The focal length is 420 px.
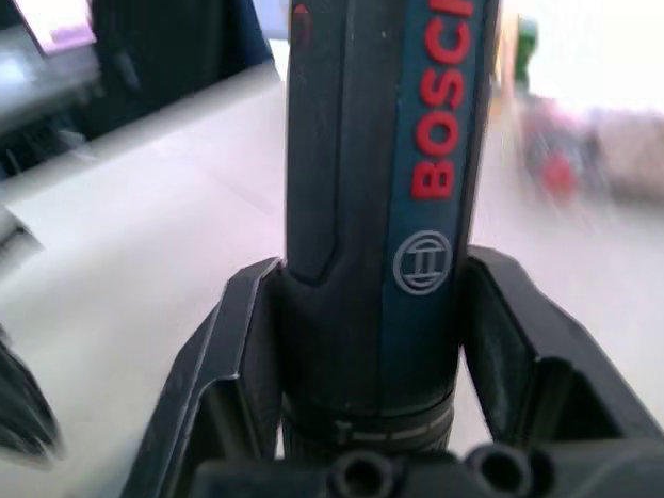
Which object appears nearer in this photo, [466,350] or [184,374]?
[184,374]

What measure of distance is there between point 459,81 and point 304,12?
2.6 cm

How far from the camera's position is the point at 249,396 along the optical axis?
0.204 feet

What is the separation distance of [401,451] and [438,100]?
0.06m

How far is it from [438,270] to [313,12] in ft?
0.15

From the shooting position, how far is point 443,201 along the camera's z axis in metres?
0.07

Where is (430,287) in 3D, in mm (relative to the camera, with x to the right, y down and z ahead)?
(17, 7, 71)

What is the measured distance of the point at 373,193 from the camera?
64 millimetres

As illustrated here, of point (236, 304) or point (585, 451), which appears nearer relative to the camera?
point (585, 451)

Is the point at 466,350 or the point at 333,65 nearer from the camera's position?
the point at 333,65

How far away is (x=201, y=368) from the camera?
60 mm

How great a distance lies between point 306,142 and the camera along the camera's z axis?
6.7cm

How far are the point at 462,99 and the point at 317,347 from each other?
4.8 centimetres

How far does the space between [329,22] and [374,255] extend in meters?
0.04

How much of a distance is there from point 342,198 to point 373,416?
41mm

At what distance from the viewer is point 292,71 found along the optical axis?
0.07 metres

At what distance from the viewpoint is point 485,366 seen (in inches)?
2.84

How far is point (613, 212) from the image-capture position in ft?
1.11

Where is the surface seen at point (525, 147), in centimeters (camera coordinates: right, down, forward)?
(18.3, -9.6, 39.0)

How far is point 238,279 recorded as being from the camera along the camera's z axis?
0.256ft

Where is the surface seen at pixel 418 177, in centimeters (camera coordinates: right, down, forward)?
(1.3, -1.1, 6.4)
